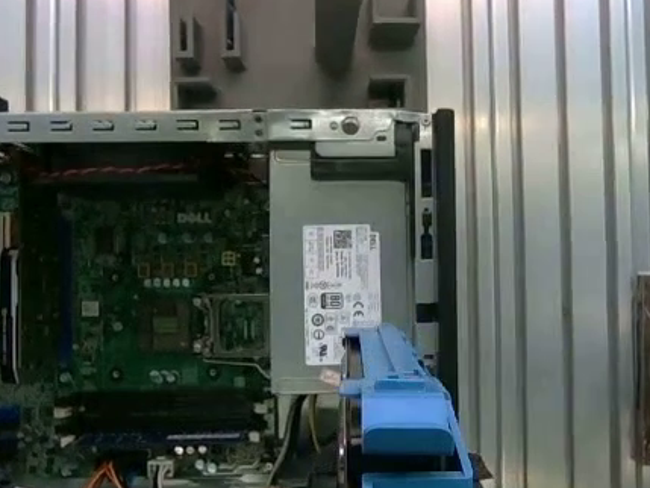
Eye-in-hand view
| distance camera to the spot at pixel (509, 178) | 0.50 m |
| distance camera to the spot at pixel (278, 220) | 0.34 m |
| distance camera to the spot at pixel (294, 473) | 0.47 m |
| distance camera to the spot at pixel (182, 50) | 0.47 m |
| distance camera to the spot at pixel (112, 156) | 0.33 m |
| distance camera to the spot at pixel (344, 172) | 0.33 m |
